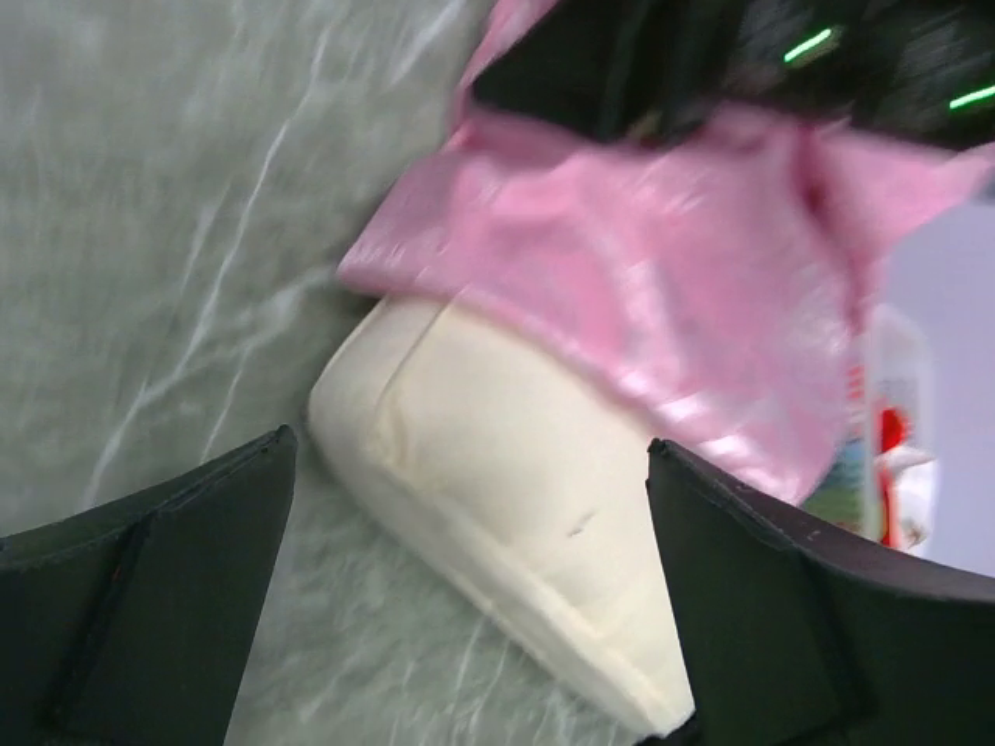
Compute the distance from the fingertips to the pillowcase at [653, 264]. Roughly is fine.
=> 17 centimeters
